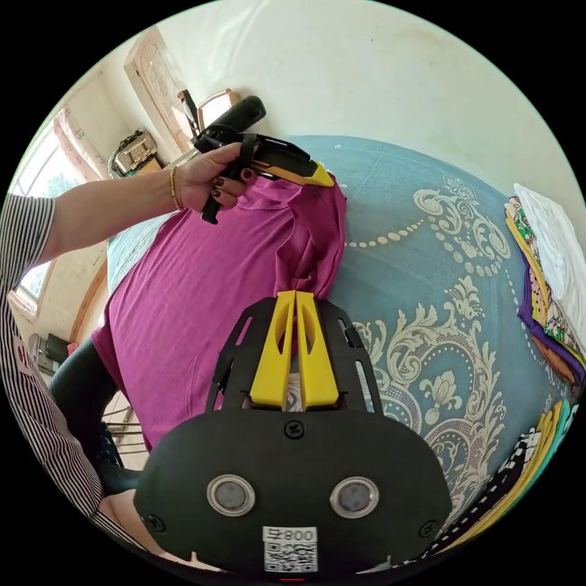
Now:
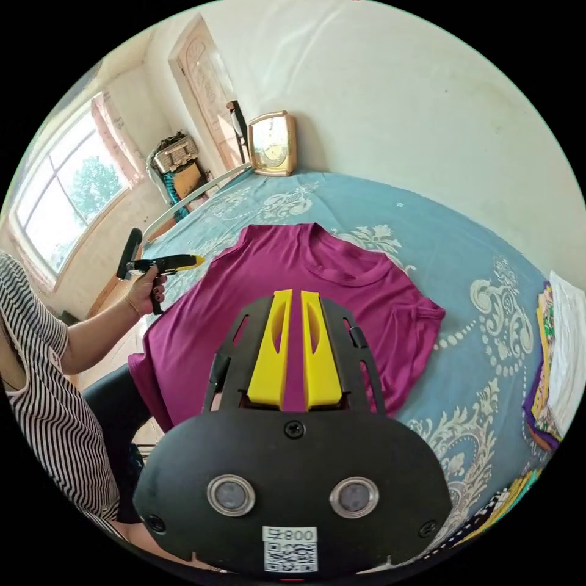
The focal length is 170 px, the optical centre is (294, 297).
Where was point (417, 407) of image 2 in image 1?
[358, 306]
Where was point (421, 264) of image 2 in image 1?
[355, 182]
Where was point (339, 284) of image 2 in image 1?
[265, 209]
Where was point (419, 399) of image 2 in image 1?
[359, 297]
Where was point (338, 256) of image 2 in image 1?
[268, 189]
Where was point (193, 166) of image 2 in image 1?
[153, 160]
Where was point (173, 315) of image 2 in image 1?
[128, 280]
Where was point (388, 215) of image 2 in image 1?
[324, 154]
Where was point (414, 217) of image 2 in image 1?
[351, 152]
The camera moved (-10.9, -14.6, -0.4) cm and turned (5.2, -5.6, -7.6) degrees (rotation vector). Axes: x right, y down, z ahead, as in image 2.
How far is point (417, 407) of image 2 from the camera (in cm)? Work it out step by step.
In image 1: (358, 306)
Lens distortion: too large to triangulate
Depth by eye: about 21.6 cm
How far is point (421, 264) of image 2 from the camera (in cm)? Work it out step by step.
In image 1: (355, 182)
Lens distortion: too large to triangulate
Depth by eye: about 36.6 cm
